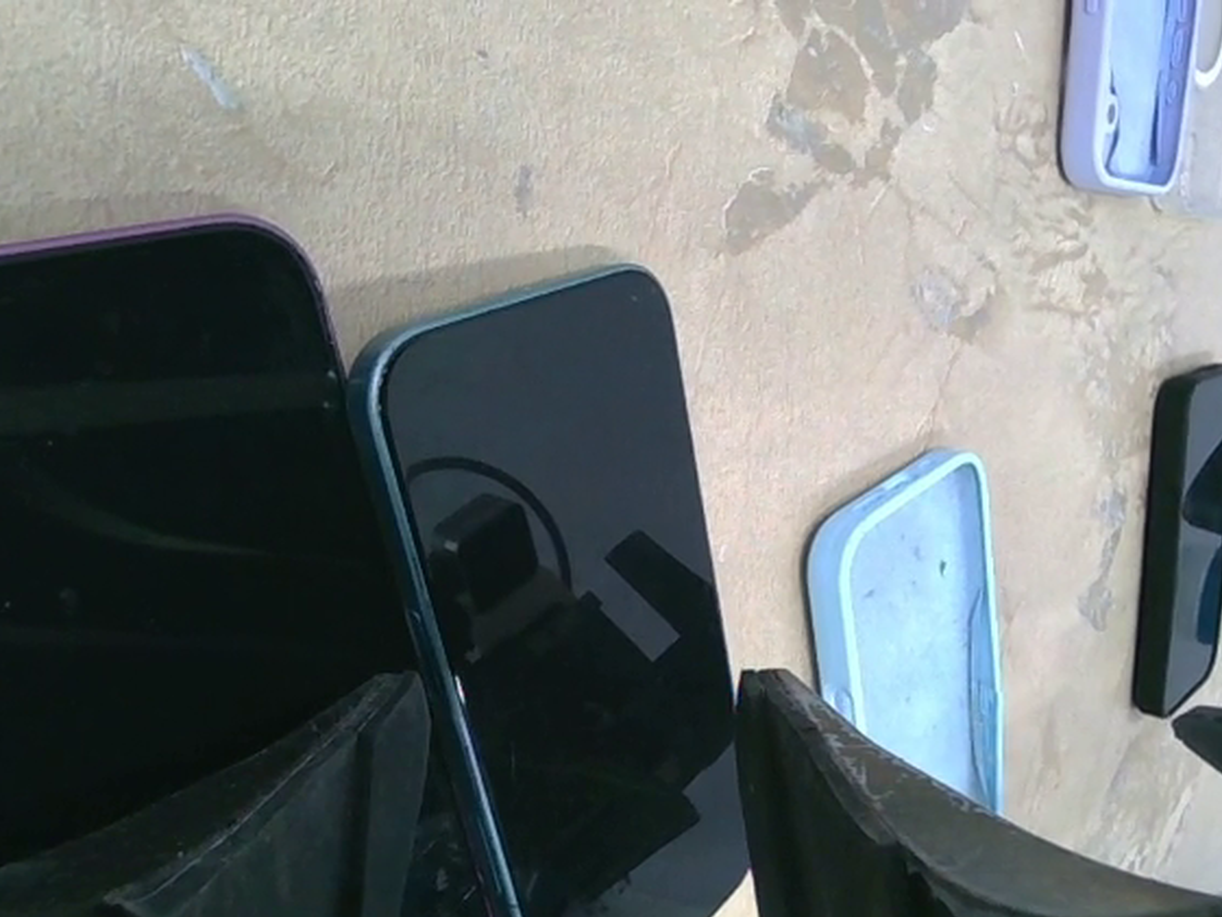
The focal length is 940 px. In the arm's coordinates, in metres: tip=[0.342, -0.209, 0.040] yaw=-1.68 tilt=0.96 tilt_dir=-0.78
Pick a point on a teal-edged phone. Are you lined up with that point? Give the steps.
Teal-edged phone: pixel (569, 632)
Where the gripper would land, going straight down: (501, 658)
Error right in the picture ≈ 0.015 m
Error up in the picture ≈ 0.003 m
Picture right, in the arm's axes = (cos(yaw), sin(yaw)) = (cos(-1.68), sin(-1.68)) = (-0.109, -0.994)
Picture up, in the arm's axes = (-sin(yaw), cos(yaw)) = (0.994, -0.109)
Move = error right × picture right + error up × picture up = 0.015 × (-0.109, -0.994) + 0.003 × (0.994, -0.109) = (0.001, -0.015) m
Target = tip + move = (0.342, -0.209) + (0.001, -0.015) = (0.343, -0.224) m
Length of the move = √(0.001² + (-0.015)²) = 0.015 m
Lined up (within 0.02 m)? 0.015 < 0.02, so yes
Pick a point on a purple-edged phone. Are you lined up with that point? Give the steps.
Purple-edged phone: pixel (25, 545)
Where the gripper would land, going straight down: (501, 658)
Error right in the picture ≈ -0.070 m
Error up in the picture ≈ 0.027 m
Picture right, in the arm's axes = (cos(yaw), sin(yaw)) = (cos(-1.68), sin(-1.68)) = (-0.109, -0.994)
Picture up, in the arm's axes = (-sin(yaw), cos(yaw)) = (0.994, -0.109)
Move = error right × picture right + error up × picture up = -0.070 × (-0.109, -0.994) + 0.027 × (0.994, -0.109) = (0.034, 0.067) m
Target = tip + move = (0.342, -0.209) + (0.034, 0.067) = (0.376, -0.142) m
Length of the move = √(0.034² + 0.067²) = 0.075 m
Lined up (within 0.02 m)? 0.075 ≥ 0.02, so no
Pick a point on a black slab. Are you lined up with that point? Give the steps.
Black slab: pixel (1190, 534)
Where the gripper would land, going straight down: (501, 658)
Error right in the picture ≈ 0.342 m
Error up in the picture ≈ -0.007 m, ignoring height (the point only appears above the landing spot because of the viewpoint)
Picture right, in the arm's axes = (cos(yaw), sin(yaw)) = (cos(-1.68), sin(-1.68)) = (-0.109, -0.994)
Picture up, in the arm's axes = (-sin(yaw), cos(yaw)) = (0.994, -0.109)
Move = error right × picture right + error up × picture up = 0.342 × (-0.109, -0.994) + (-0.007) × (0.994, -0.109) = (-0.044, -0.339) m
Target = tip + move = (0.342, -0.209) + (-0.044, -0.339) = (0.298, -0.548) m
Length of the move = √((-0.044)² + (-0.339)²) = 0.342 m
Lined up (within 0.02 m)? 0.342 ≥ 0.02, so no
